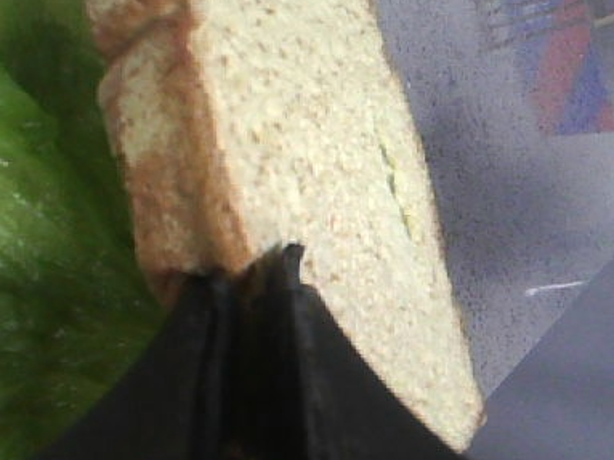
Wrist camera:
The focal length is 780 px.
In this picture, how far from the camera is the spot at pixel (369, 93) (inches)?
7.3
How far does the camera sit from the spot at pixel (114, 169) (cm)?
16.6
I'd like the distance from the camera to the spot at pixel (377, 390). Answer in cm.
9.1
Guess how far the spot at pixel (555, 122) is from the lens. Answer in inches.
21.0
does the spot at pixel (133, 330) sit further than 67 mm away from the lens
Yes
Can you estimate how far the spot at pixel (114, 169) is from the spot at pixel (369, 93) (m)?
0.062
